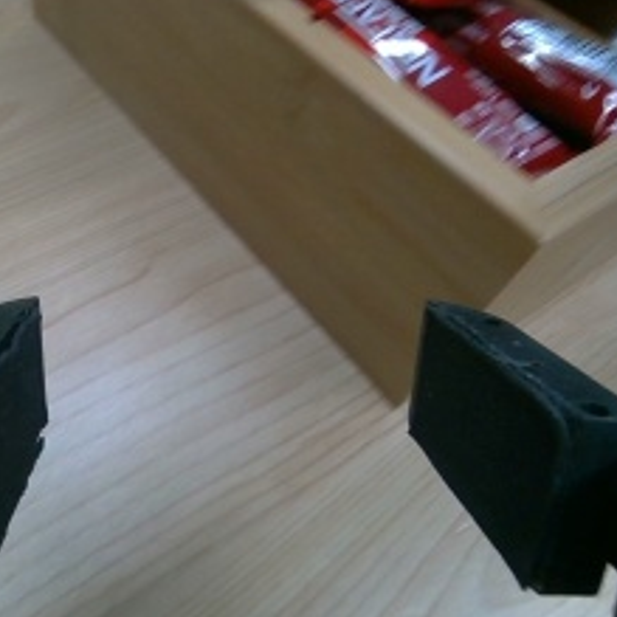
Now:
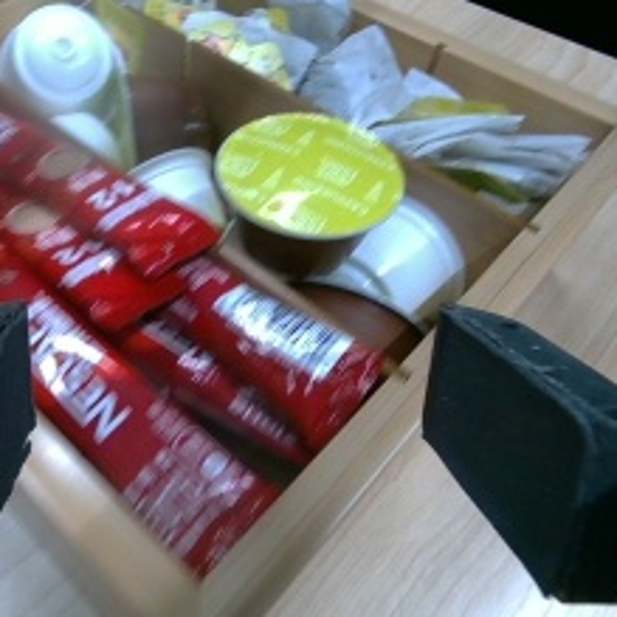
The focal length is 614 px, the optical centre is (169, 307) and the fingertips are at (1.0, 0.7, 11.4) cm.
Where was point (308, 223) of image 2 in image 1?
out of view
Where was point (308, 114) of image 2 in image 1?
out of view
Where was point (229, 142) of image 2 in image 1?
out of view
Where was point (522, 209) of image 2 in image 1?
out of view
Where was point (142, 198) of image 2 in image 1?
out of view
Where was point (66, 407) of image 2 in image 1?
[390, 60]
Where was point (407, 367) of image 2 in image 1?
out of view
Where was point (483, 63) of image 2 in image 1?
out of view
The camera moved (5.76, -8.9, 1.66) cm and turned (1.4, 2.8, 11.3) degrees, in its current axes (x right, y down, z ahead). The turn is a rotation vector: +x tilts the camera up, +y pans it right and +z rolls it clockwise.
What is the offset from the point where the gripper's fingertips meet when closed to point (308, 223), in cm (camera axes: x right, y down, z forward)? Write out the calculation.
Same point in image 1: out of view, so can't triangulate
Depth by eye ≈ 16.2 cm
Right of the camera = (x − centre x) × depth / focal length = (308 − 169) × 16.2 / 614 = 3.7 cm
Down from the camera = (y − centre y) × depth / focal length = (223 − 307) × 16.2 / 614 = -2.2 cm
Offset = (right, down, depth) − fingertips = (3.7, -2.2, 16.2) − (1.0, 0.7, 11.4) = (2.7, -2.9, 4.8) cm
If I closed now, would that point be between the fingertips? no
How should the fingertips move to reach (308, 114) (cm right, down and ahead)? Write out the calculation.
Same point in image 1: out of view, so can't triangulate
Depth by eye ≈ 21.1 cm
Right of the camera = (x − centre x) × depth / focal length = (308 − 169) × 21.1 / 614 = 4.8 cm
Down from the camera = (y − centre y) × depth / focal length = (114 − 307) × 21.1 / 614 = -6.6 cm
Offset = (right, down, depth) − fingertips = (4.8, -6.6, 21.1) − (1.0, 0.7, 11.4) = (3.8, -7.3, 9.7) cm
If I closed now, would that point be between the fingertips? no
